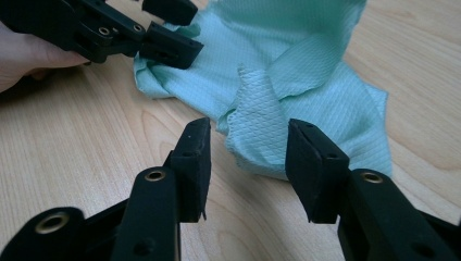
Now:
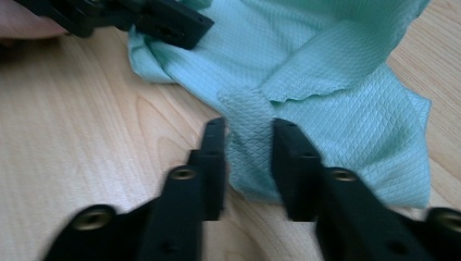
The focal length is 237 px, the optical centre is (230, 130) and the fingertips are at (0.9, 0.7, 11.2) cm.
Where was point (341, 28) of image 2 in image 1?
[311, 40]
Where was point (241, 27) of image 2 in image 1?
[228, 48]
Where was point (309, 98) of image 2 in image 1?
[285, 99]
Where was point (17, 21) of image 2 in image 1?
[53, 55]
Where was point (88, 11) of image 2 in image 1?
[102, 43]
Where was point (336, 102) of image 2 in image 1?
[309, 101]
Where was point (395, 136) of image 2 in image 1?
[357, 124]
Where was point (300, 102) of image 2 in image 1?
[278, 104]
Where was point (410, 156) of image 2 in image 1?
[368, 136]
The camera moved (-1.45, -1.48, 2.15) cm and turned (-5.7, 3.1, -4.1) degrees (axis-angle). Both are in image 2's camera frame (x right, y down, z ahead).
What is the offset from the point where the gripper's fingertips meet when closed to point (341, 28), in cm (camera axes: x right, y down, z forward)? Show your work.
In image 1: (311, 40)
Lens distortion: small
Corrected for the turn = (311, 40) rotated by (5.7, -3.1, 4.1) degrees = (307, 20)
Shift in x = 307 − 341 = -34 px
Pixels from centre = 307 − 230 = 77 px
Depth = (focal length × move right − pixels from centre × move ahead) / shift = (237 × (-1.45) − 77 × 2.15) / (-34) = (-343.65 − 165.55) / (-34) = -509.2 / (-34) = 15.0 cm
Right of the camera = (x − centre x) × depth / focal length = (341 − 230) × 15.0 / 237 = 7.0 cm
Down from the camera = (y − centre y) × depth / focal length = (28 − 130) × 15.0 / 237 = -6.5 cm
From the fingertips = (right, down, depth) − fingertips = (7.0, -6.5, 15.0) − (0.9, 0.7, 11.2) = (6.1, -7.2, 3.8) cm
Would the fingertips close on that exact spot? no
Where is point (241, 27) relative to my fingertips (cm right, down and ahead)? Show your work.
In image 1: (228, 48)
Lens distortion: small
Corrected for the turn = (228, 48) rotated by (5.7, -3.1, 4.1) degrees = (222, 20)
Shift in x = 222 − 241 = -19 px
Pixels from centre = 222 − 230 = -8 px
Depth = (focal length × move right − pixels from centre × move ahead) / shift = (237 × (-1.45) − (-8) × 2.15) / (-19) = (-343.65 − (-17.2)) / (-19) = -326.45 / (-19) = 17.2 cm
Right of the camera = (x − centre x) × depth / focal length = (241 − 230) × 17.2 / 237 = 0.8 cm
Down from the camera = (y − centre y) × depth / focal length = (27 − 130) × 17.2 / 237 = -7.5 cm
From the fingertips = (right, down, depth) − fingertips = (0.8, -7.5, 17.2) − (0.9, 0.7, 11.2) = (-0.1, -8.2, 6.0) cm
Would the fingertips close on that exact spot? no
